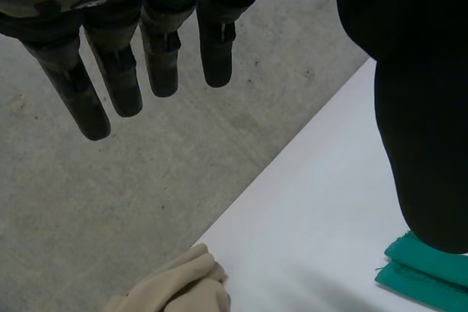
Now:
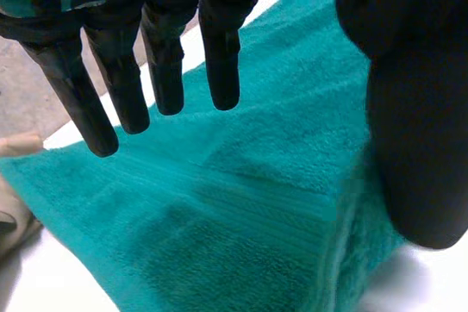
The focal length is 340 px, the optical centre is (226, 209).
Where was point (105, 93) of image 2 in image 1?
[244, 190]
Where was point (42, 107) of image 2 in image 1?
[194, 211]
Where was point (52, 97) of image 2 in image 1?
[202, 202]
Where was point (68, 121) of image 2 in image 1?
[215, 219]
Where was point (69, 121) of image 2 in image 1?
[216, 219]
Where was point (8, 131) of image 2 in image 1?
[170, 236]
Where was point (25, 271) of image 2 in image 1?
out of view
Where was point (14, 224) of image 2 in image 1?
out of view
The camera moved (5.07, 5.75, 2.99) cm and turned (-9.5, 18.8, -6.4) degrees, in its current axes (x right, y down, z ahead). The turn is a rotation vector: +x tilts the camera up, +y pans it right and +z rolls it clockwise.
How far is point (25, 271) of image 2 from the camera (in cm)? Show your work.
Same point in image 1: out of view, so can't triangulate
Estimated depth ≈ 26.6 cm
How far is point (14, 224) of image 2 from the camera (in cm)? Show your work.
Same point in image 1: out of view, so can't triangulate
Estimated depth ≈ 27.1 cm
